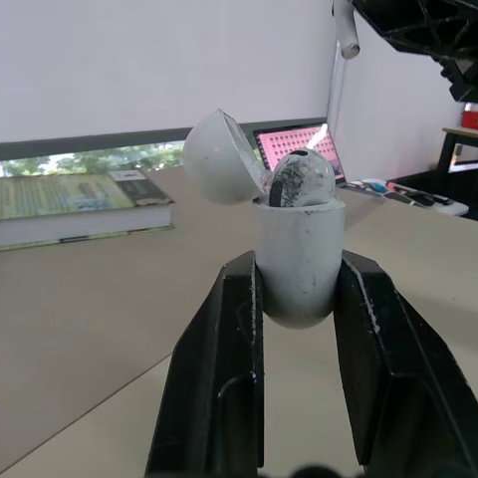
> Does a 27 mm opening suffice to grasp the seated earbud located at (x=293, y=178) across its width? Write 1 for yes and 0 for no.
1
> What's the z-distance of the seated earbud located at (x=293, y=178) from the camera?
80 mm.
